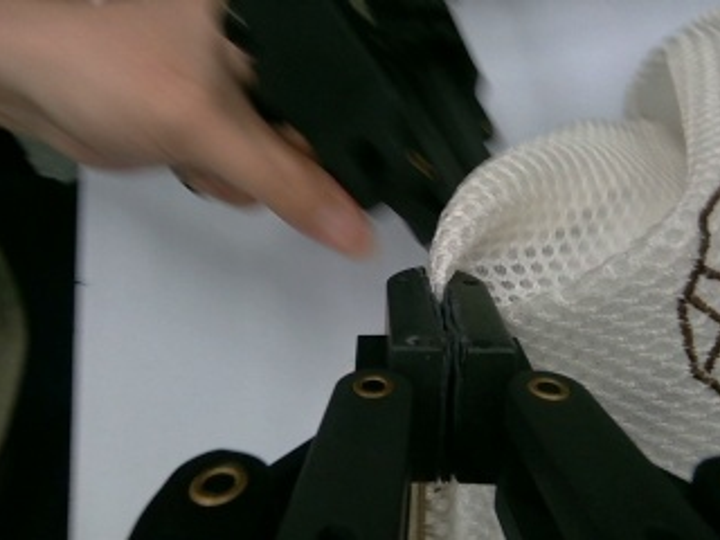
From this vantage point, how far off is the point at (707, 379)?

5.0 inches

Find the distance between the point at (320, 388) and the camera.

9.2 inches

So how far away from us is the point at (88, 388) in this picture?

9.6 inches

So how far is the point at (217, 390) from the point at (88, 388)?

2.5 inches

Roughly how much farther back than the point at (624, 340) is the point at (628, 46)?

6.7 inches

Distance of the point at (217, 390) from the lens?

9.4 inches

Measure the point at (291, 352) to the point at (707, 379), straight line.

6.7 inches

